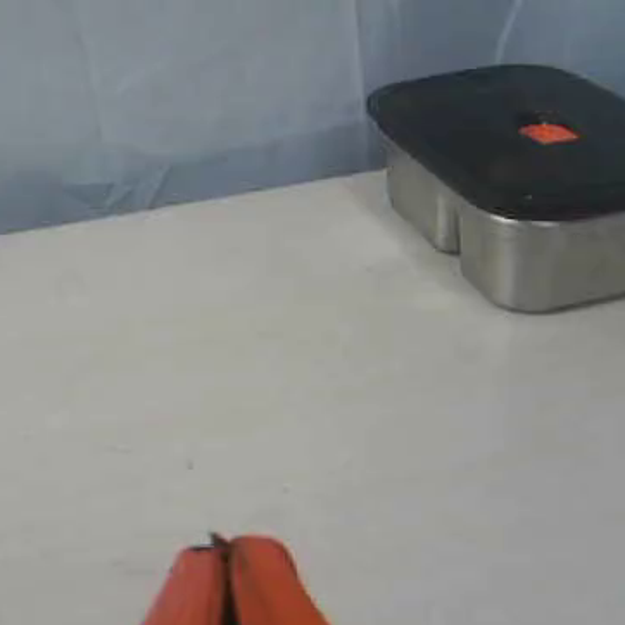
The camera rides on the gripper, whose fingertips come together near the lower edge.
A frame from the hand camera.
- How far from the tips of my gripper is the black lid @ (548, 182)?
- Roughly 407 mm.
